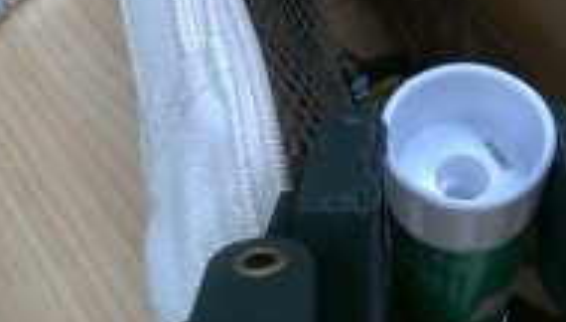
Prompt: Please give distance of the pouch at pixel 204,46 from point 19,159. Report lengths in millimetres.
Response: around 156 mm

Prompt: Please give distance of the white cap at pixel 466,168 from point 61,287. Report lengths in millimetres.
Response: around 153 mm

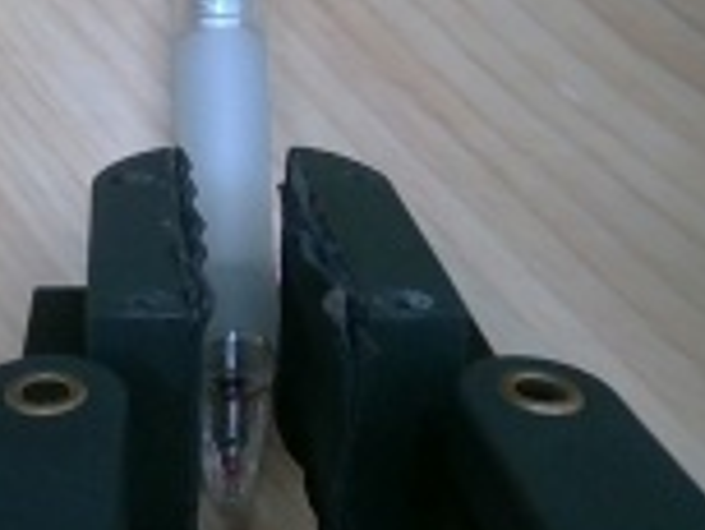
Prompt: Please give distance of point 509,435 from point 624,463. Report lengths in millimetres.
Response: around 7 mm

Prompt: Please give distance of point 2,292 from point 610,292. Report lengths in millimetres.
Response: around 70 mm

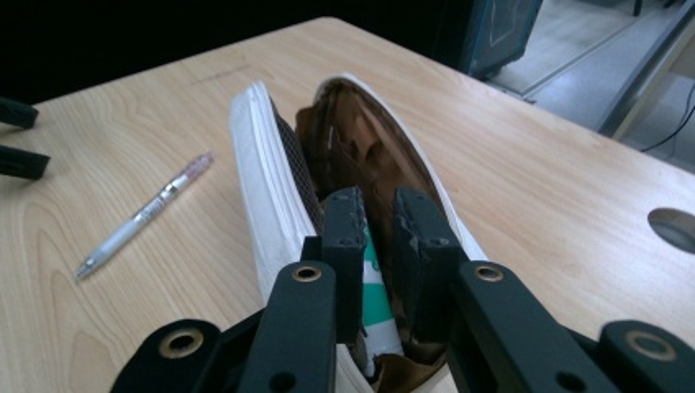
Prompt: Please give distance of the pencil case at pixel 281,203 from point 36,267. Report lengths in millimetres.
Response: around 227 mm

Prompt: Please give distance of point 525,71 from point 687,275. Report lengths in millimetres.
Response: around 1810 mm

